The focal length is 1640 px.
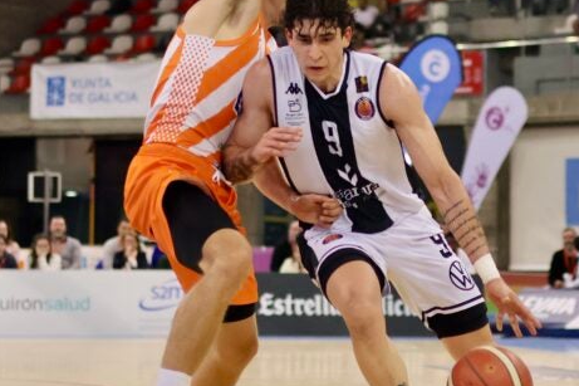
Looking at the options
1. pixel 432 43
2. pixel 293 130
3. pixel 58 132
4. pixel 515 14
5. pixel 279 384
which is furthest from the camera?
pixel 58 132

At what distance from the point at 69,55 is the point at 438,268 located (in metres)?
29.5

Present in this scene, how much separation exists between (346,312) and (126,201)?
1.11 meters

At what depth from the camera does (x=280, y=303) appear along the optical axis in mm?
24438

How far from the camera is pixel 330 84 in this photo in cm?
646

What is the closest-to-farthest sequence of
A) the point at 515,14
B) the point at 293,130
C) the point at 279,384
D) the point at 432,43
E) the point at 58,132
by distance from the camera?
the point at 293,130
the point at 279,384
the point at 432,43
the point at 515,14
the point at 58,132

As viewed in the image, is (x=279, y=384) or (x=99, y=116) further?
(x=99, y=116)

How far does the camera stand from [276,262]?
26.3 metres

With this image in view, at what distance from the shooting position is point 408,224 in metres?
6.61

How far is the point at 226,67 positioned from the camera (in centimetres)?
664

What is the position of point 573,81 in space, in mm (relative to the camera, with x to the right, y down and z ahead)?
(4586, -1806, 26265)

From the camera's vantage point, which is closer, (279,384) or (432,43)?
(279,384)

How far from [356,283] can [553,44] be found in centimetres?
2038

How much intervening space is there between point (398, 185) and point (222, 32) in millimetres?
947

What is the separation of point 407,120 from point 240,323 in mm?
1110

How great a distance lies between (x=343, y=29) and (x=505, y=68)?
20.6 m

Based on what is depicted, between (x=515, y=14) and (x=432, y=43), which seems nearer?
(x=432, y=43)

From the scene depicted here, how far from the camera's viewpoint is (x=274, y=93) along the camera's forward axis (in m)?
6.55

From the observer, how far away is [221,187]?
21.7ft

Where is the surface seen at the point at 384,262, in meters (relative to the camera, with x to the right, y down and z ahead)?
(0.38, 0.28, 6.54)

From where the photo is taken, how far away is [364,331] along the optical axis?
249 inches

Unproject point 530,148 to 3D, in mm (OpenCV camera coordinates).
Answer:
(4214, -768, 28451)

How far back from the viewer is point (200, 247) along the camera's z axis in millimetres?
6390
